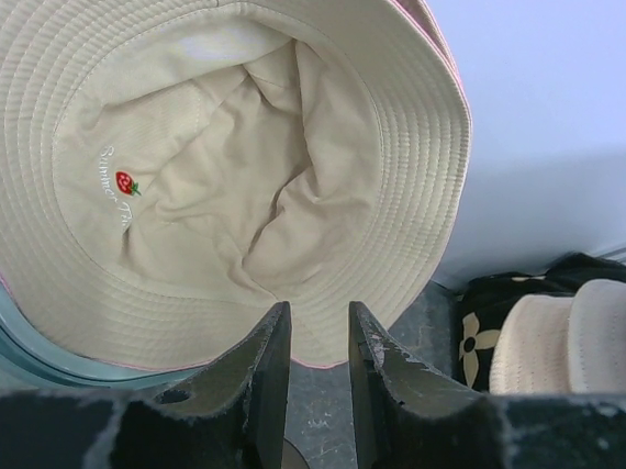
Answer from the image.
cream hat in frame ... yes
